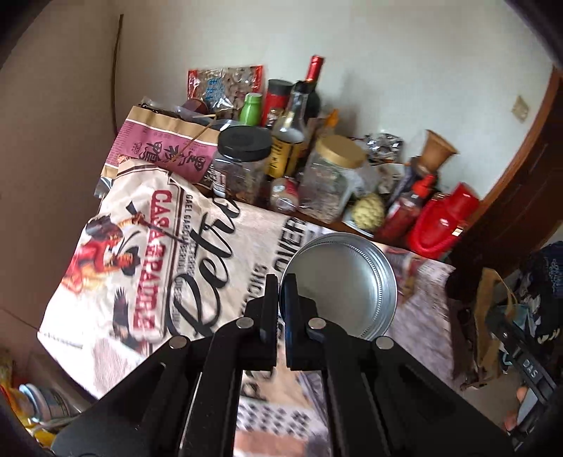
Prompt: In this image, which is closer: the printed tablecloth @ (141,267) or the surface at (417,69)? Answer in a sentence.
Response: Weighing the printed tablecloth @ (141,267) against the surface at (417,69) for camera distance, the nearer is the printed tablecloth @ (141,267).

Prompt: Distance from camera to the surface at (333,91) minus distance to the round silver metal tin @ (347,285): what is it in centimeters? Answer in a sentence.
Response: From the viewpoint, the surface at (333,91) is farther than the round silver metal tin @ (347,285) by approximately 35.4 cm.

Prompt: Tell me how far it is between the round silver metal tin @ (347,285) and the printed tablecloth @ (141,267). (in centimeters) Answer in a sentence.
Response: The distance of the round silver metal tin @ (347,285) from the printed tablecloth @ (141,267) is about 31.6 cm.

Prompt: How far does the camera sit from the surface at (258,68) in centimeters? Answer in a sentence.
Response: From the viewpoint of this photo, the surface at (258,68) is 46.9 cm away.

